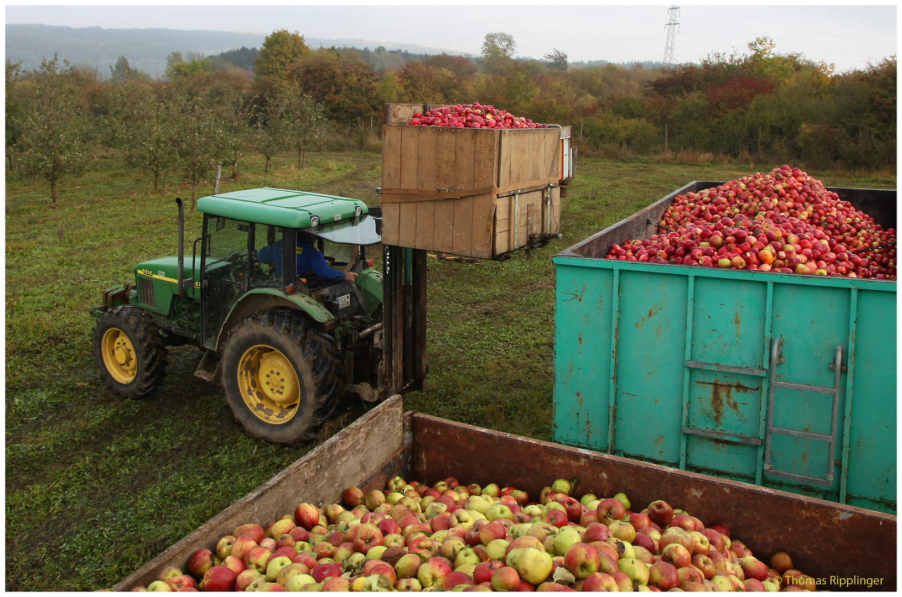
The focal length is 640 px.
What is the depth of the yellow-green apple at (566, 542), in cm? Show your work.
Opposite edges: (556, 553), (579, 534)
Actual span ≈ 14.4 cm
Span in the image = √((579 - 556)² + (553 - 534)²) = 30 px
Distance from the camera = focal length · actual span / span in the image = 640 · 14.4 / 30 = 307.2 cm
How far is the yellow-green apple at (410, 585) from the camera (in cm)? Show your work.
Opposite edges: (394, 584), (421, 584)
Actual span ≈ 11.8 cm
Span in the image = 421 - 394 = 27 px
Distance from the camera = focal length · actual span / span in the image = 640 · 11.8 / 27 = 279.7 cm
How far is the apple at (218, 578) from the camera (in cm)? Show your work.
Opposite edges: (202, 579), (236, 579)
Actual span ≈ 15.6 cm
Span in the image = 236 - 202 = 34 px
Distance from the camera = focal length · actual span / span in the image = 640 · 15.6 / 34 = 293.6 cm
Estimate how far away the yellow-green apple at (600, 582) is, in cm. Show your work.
Opposite edges: (581, 586), (618, 586)
Actual span ≈ 15.3 cm
Span in the image = 618 - 581 = 37 px
Distance from the camera = focal length · actual span / span in the image = 640 · 15.3 / 37 = 264.6 cm
